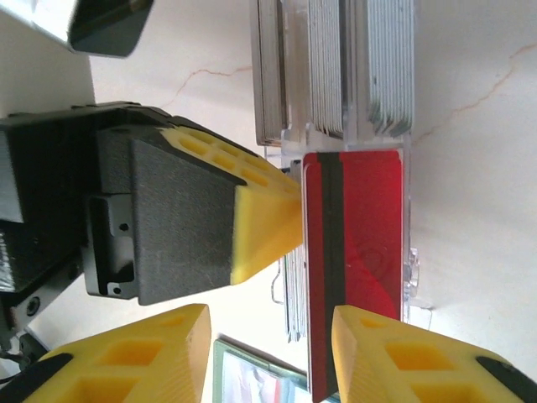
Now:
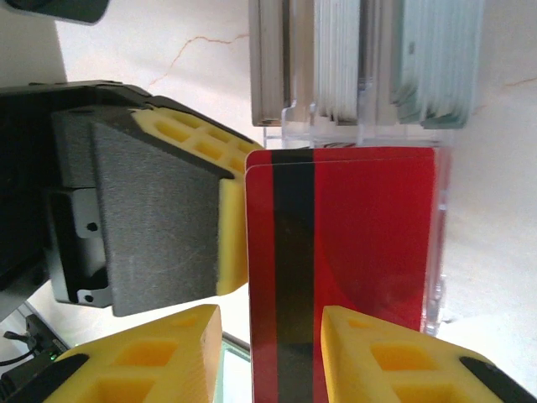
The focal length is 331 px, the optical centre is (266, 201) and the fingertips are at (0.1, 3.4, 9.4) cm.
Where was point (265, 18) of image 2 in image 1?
[264, 58]
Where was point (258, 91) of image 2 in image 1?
[260, 116]
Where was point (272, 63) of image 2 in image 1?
[271, 93]
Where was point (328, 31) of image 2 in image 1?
[318, 68]
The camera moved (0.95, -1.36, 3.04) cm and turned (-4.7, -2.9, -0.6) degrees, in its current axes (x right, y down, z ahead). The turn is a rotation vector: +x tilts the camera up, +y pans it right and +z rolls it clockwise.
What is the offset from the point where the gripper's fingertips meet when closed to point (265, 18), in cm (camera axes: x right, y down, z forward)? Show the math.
Same point in image 1: (264, 58)
Lens distortion: small
With the camera's turn undone = (264, 58) rotated by (4.7, 2.9, 0.6) degrees = (283, 24)
Parallax in x = 283 − 265 = 18 px
Pixels from centre = 283 − 266 = 17 px
Depth = (focal length × move right − pixels from centre × move ahead) / parallax = (331 × 0.95 − 17 × 3.04) / 18 = (314.45 − 51.68) / 18 = 262.77 / 18 = 14.6 cm
Right of the camera = (x − centre x) × depth / focal length = (265 − 266) × 14.6 / 331 = 0.0 cm
Down from the camera = (y − centre y) × depth / focal length = (18 − 201) × 14.6 / 331 = -8.1 cm
From the fingertips = (right, down, depth) − fingertips = (0.0, -8.1, 14.6) − (0.1, 3.4, 9.4) = (-0.1, -11.5, 5.2) cm
Between the fingers? no
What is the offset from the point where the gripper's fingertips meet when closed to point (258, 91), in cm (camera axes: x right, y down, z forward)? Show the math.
Same point in image 1: (260, 116)
Lens distortion: small
With the camera's turn undone = (260, 116) rotated by (4.7, 2.9, 0.6) degrees = (278, 86)
Parallax in x = 278 − 258 = 20 px
Pixels from centre = 278 − 266 = 12 px
Depth = (focal length × move right − pixels from centre × move ahead) / parallax = (331 × 0.95 − 12 × 3.04) / 20 = (314.45 − 36.48) / 20 = 277.97 / 20 = 13.9 cm
Right of the camera = (x − centre x) × depth / focal length = (258 − 266) × 13.9 / 331 = -0.3 cm
Down from the camera = (y − centre y) × depth / focal length = (91 − 201) × 13.9 / 331 = -4.6 cm
From the fingertips = (right, down, depth) − fingertips = (-0.3, -4.6, 13.9) − (0.1, 3.4, 9.4) = (-0.4, -8.0, 4.5) cm
Between the fingers? no
